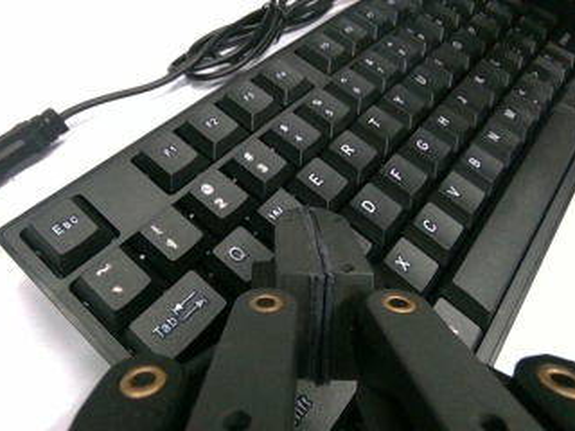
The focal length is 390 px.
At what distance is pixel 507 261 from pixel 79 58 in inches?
7.47

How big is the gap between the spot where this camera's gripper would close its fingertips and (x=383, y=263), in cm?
2.5

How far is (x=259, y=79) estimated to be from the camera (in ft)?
0.500

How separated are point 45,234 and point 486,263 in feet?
0.430

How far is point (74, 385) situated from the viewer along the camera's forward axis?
102 mm

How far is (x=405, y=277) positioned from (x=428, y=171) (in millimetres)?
48

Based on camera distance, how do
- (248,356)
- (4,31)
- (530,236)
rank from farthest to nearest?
1. (4,31)
2. (530,236)
3. (248,356)

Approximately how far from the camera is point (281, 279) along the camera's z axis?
2.92 inches

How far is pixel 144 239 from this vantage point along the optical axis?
0.108m

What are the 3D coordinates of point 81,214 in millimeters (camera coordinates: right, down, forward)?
(-58, 0, 108)

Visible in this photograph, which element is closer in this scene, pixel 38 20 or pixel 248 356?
pixel 248 356

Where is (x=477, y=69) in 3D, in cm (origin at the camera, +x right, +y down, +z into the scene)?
(8.7, -6.7, 18.1)

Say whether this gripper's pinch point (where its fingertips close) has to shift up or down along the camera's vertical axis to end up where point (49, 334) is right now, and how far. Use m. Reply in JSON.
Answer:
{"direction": "down", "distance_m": 0.027}

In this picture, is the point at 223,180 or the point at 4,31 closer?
the point at 223,180

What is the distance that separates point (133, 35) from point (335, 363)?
180 mm

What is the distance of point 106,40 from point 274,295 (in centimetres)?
17.0

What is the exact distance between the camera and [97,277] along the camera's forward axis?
3.91 inches

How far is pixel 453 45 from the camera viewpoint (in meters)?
0.188

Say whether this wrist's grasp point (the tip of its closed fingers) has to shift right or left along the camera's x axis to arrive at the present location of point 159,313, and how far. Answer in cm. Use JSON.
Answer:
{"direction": "left", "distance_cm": 3.8}

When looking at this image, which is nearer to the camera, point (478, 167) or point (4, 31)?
point (478, 167)

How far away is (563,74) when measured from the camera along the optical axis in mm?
193

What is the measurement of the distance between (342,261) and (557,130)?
14.6 cm

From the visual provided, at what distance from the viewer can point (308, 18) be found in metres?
0.209

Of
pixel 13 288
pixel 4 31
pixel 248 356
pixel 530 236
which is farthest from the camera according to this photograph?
pixel 4 31

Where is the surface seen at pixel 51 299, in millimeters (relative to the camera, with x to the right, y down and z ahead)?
(-61, 21, 97)

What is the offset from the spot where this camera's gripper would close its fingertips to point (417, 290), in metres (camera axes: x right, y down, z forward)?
(0.033, 0.014, 0.002)

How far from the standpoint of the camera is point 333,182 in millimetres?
130
